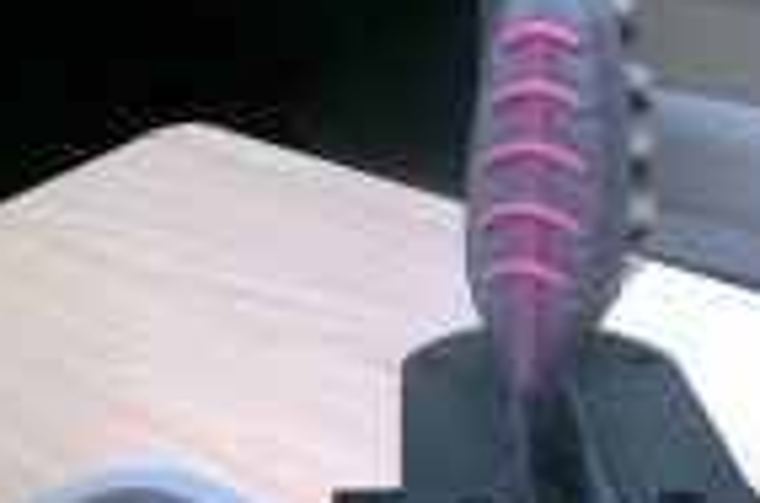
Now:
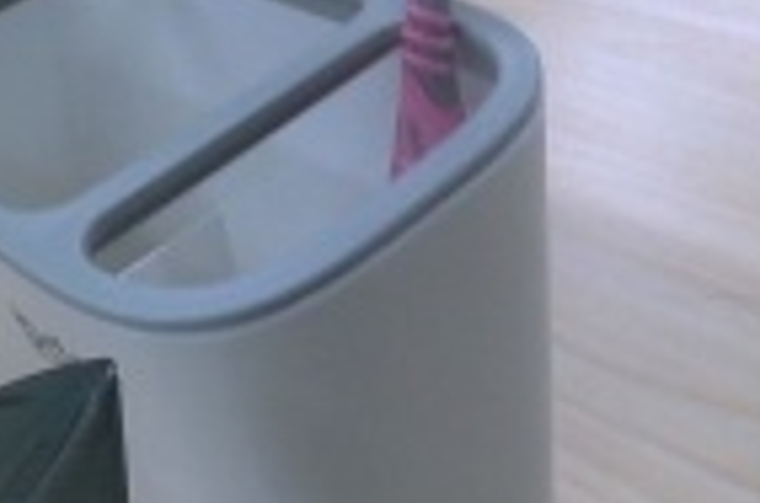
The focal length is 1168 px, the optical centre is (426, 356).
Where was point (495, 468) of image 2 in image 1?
out of view
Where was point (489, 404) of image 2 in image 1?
out of view
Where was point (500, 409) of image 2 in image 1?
out of view
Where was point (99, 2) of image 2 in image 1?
out of view
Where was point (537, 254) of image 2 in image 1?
out of view
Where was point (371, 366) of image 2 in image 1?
out of view
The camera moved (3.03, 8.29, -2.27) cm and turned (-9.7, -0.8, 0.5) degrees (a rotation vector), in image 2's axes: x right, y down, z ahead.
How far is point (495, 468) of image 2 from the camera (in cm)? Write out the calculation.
Match in image 1: out of view, so can't triangulate
Depth by eye ≈ 19.5 cm
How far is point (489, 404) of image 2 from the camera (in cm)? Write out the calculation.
Match in image 1: out of view, so can't triangulate
Depth by eye ≈ 18.4 cm
